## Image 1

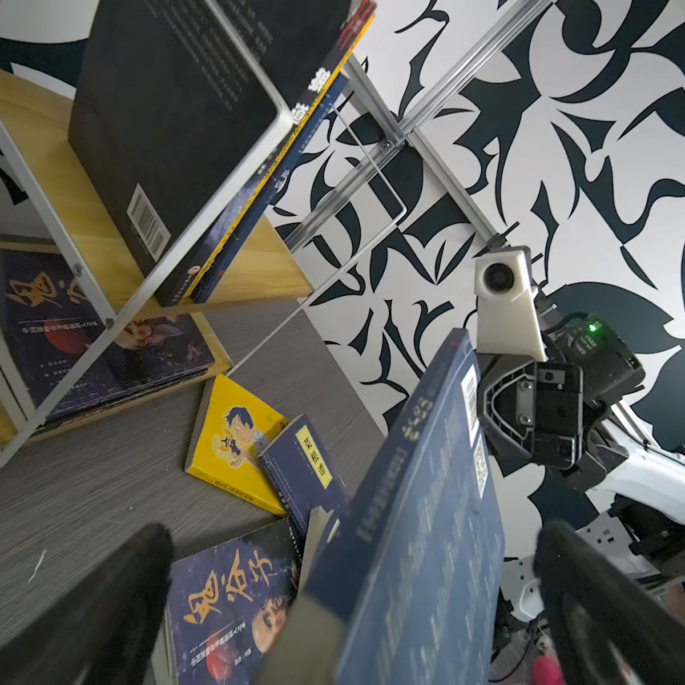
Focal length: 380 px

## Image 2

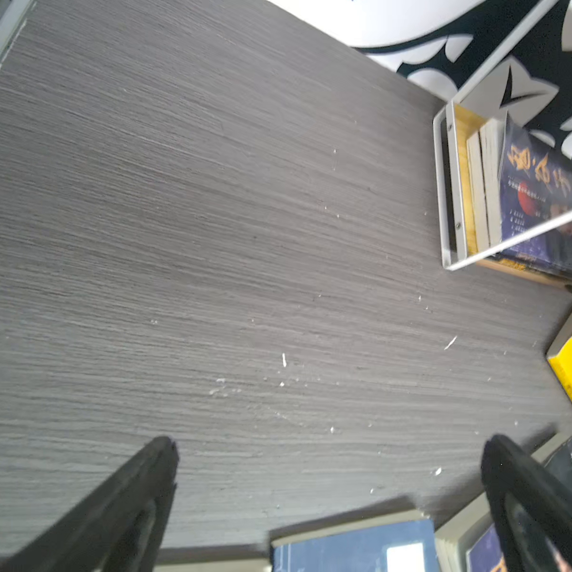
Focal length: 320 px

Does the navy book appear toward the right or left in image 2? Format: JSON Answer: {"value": "right"}
